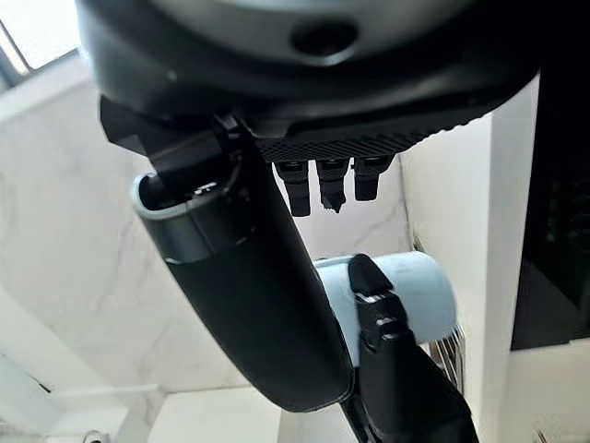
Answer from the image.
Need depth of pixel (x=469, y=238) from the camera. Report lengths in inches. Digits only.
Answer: 15
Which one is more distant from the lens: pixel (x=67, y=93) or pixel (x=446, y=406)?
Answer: pixel (x=67, y=93)
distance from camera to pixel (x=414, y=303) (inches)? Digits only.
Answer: 7
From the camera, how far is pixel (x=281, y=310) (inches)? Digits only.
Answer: 3
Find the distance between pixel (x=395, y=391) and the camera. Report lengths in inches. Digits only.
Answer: 5
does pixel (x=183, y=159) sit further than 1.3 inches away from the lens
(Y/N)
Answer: Y
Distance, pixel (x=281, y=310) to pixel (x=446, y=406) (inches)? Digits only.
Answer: 4
